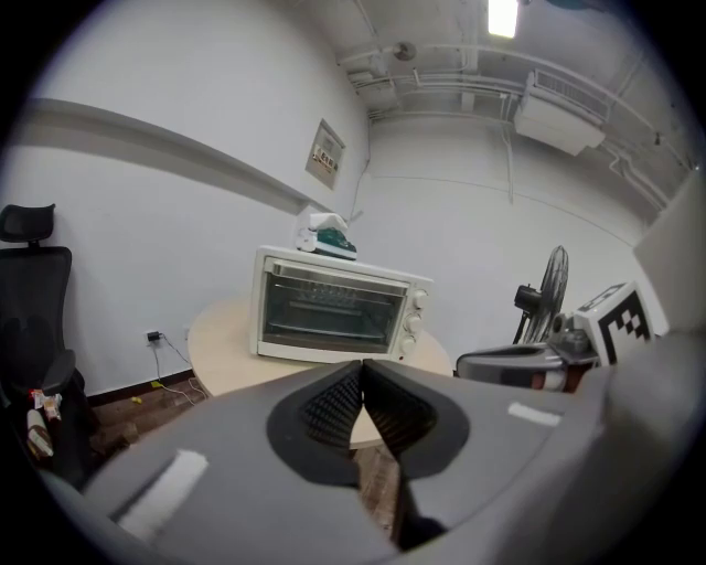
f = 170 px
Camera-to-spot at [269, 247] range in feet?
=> 1.0
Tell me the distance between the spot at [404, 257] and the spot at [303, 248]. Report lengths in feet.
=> 4.9
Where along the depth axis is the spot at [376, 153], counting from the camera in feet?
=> 5.9
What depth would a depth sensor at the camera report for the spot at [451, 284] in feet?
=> 5.0
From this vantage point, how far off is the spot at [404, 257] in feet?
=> 5.7
